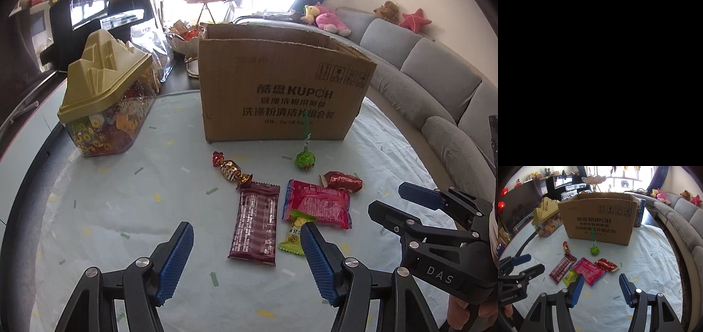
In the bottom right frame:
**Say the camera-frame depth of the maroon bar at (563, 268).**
The estimated depth of the maroon bar at (563, 268) from the camera is 20.0 centimeters.

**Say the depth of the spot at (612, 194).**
The estimated depth of the spot at (612, 194) from the camera is 24.2 centimeters.

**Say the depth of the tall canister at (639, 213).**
The estimated depth of the tall canister at (639, 213) from the camera is 28.1 centimeters.

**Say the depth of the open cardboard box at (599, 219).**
The estimated depth of the open cardboard box at (599, 219) from the camera is 20.2 centimeters.

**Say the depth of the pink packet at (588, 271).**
The estimated depth of the pink packet at (588, 271) from the camera is 18.5 centimeters.

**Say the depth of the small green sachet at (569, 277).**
The estimated depth of the small green sachet at (569, 277) from the camera is 17.6 centimeters.

